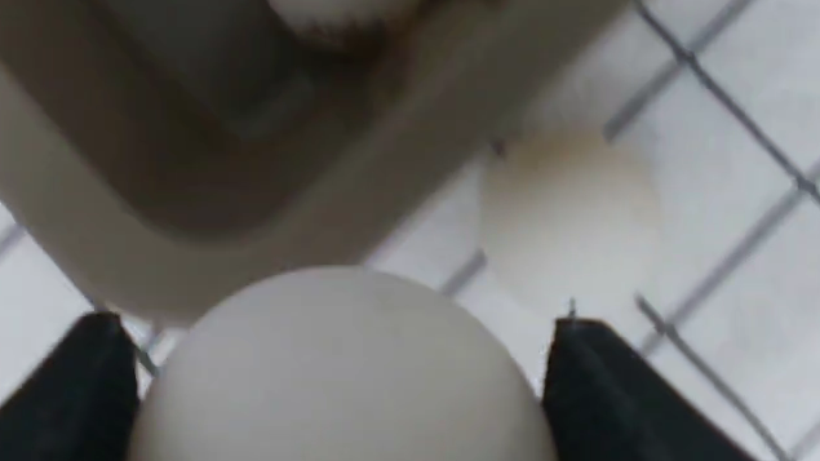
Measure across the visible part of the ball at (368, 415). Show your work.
Actual size ≈ 3.6 cm
Endpoints: (138, 415), (544, 415)
Size in the image = 544 - 138 = 406 px
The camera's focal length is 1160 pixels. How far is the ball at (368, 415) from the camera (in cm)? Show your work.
Depth = focal length · actual size / size in the image = 1160 · 3.6 / 406 = 10.3 cm
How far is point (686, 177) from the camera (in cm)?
27.5
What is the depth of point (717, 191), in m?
0.274
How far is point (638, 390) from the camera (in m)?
0.098
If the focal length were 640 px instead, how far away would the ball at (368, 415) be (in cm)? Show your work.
Depth = focal length · actual size / size in the image = 640 · 3.6 / 406 = 5.7 cm
